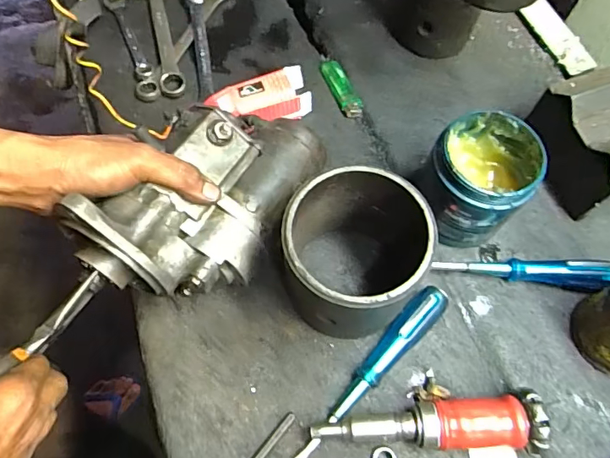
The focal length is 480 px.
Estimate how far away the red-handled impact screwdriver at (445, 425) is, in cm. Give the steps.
Edge pixels: (309, 426), (550, 434)
Physical size parallel to the image plane ~ 19.2 cm
Apparent size = sqrt((550 - 309)**2 + (434 - 426)**2) = 241 px
Distance = focal length * physical size / apparent size = 480 * 19.2 / 241 = 38.2 cm
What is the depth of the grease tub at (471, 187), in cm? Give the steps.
Edge pixels: (438, 239), (540, 137)
Physical size parallel to the image plane ~ 13.2 cm
Apparent size = sqrt((540 - 438)**2 + (239 - 137)**2) = 144 px
Distance = focal length * physical size / apparent size = 480 * 13.2 / 144 = 44.0 cm
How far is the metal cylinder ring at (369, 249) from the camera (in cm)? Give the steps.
Edge pixels: (356, 165), (356, 339)
Physical size parallel to the image plane ~ 14.4 cm
Apparent size = 339 - 165 = 174 px
Distance = focal length * physical size / apparent size = 480 * 14.4 / 174 = 39.7 cm
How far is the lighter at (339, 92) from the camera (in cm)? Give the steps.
Edge pixels: (325, 59), (357, 117)
Physical size parallel to the image plane ~ 7.5 cm
Apparent size = sqrt((357 - 325)**2 + (117 - 59)**2) = 66 px
Distance = focal length * physical size / apparent size = 480 * 7.5 / 66 = 54.5 cm
